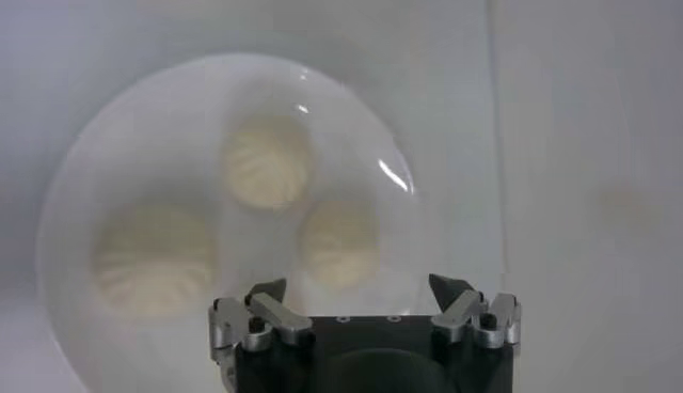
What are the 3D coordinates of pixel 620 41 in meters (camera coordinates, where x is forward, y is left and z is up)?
(0.487, -0.387, 0.227)

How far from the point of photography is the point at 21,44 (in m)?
0.243

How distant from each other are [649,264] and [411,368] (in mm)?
519

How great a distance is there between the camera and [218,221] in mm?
291

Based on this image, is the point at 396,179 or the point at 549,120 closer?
the point at 396,179

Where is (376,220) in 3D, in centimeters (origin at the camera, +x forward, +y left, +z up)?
(35.9, -3.3, -1.8)

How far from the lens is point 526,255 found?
455 millimetres

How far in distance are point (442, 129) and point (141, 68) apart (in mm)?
317

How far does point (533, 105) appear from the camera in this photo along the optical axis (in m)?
0.466

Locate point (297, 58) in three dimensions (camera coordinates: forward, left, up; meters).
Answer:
(0.342, 0.046, 0.141)

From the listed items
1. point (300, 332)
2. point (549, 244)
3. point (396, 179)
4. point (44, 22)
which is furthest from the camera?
point (549, 244)

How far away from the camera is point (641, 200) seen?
48.3 cm

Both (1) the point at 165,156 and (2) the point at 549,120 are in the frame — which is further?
(2) the point at 549,120

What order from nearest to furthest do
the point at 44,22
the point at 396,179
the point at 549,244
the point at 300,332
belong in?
the point at 300,332 < the point at 44,22 < the point at 396,179 < the point at 549,244

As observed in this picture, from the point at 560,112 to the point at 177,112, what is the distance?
0.461 metres

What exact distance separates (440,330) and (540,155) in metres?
0.395

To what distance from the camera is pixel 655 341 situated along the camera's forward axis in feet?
1.470

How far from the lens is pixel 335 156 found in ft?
1.124

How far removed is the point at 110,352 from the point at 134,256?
0.226 ft

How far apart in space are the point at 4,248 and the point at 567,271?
564mm

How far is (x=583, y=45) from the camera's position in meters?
0.477

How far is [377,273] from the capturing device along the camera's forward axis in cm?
35.8
